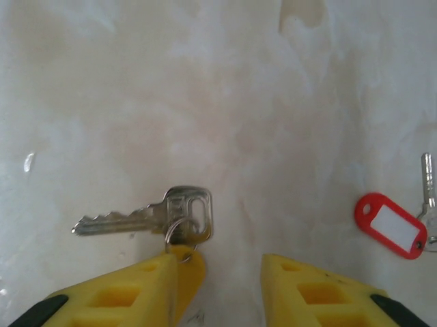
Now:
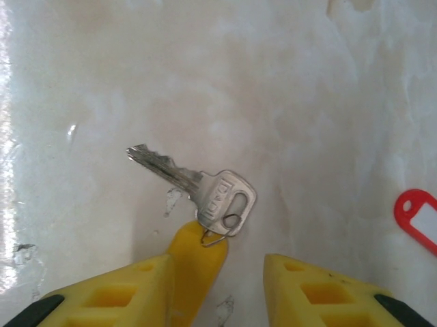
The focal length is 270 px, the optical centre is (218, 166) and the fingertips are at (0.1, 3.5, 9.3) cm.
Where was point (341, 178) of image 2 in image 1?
[302, 188]
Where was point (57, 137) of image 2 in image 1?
[14, 168]
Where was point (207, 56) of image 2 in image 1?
[163, 78]
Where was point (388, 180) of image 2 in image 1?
[347, 185]
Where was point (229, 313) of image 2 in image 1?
[200, 325]
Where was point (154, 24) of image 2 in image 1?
[108, 51]
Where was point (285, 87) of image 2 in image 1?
[243, 104]
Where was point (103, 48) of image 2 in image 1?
[57, 77]
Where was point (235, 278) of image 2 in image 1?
[205, 293]
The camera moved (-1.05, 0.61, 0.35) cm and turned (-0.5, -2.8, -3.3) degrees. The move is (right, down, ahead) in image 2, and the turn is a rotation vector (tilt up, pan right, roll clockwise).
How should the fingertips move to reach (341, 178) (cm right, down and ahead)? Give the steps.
In image 1: (302, 188)
Lens distortion: small
With the camera's turn undone = (302, 188) rotated by (0.5, 2.8, 3.3) degrees = (315, 191)
Disparity in x = 315 − 341 = -26 px
Pixels from centre = 315 − 218 = 97 px
Depth = (focal length × move right − pixels from centre × move ahead) ÷ disparity = (270 × (-1.05) − 97 × 0.35) ÷ (-26) = (-283.5 − 33.95) ÷ (-26) = -317.45 ÷ (-26) = 12.2 cm
Right of the camera = (x − centre x) × depth ÷ focal length = (341 − 218) × 12.2 ÷ 270 = 5.6 cm
Down from the camera = (y − centre y) × depth ÷ focal length = (178 − 166) × 12.2 ÷ 270 = 0.5 cm
From the fingertips = (right, down, depth) − fingertips = (5.6, 0.5, 12.2) − (0.1, 3.5, 9.3) = (5.5, -3.0, 2.9) cm
Between the fingers? no
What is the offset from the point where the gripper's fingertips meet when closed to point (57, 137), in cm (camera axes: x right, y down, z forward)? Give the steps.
In image 1: (14, 168)
Lens distortion: small
With the camera's turn undone = (14, 168) rotated by (0.5, 2.8, 3.3) degrees = (34, 155)
Disparity in x = 34 − 57 = -23 px
Pixels from centre = 34 − 218 = -184 px
Depth = (focal length × move right − pixels from centre × move ahead) ÷ disparity = (270 × (-1.05) − (-184) × 0.35) ÷ (-23) = (-283.5 − (-64.4)) ÷ (-23) = -219.1 ÷ (-23) = 9.5 cm
Right of the camera = (x − centre x) × depth ÷ focal length = (57 − 218) × 9.5 ÷ 270 = -5.7 cm
Down from the camera = (y − centre y) × depth ÷ focal length = (137 − 166) × 9.5 ÷ 270 = -1.0 cm
From the fingertips = (right, down, depth) − fingertips = (-5.7, -1.0, 9.5) − (0.1, 3.5, 9.3) = (-5.8, -4.5, 0.2) cm
Between the fingers? no
